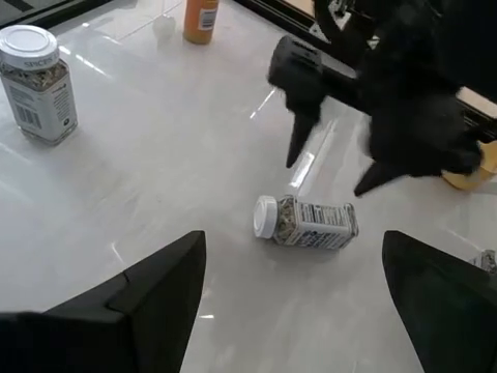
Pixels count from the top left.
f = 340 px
[request] In normalised coordinates running from -1 at the right edge to +1 at the left edge, is the white-capped jar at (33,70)'s horizontal coordinate negative or positive?
[reply] positive
[request] If the gripper moved sideways into the white-capped jar, which side of the gripper, left or right, would trail behind the contact, as the camera sees it?
[reply] right
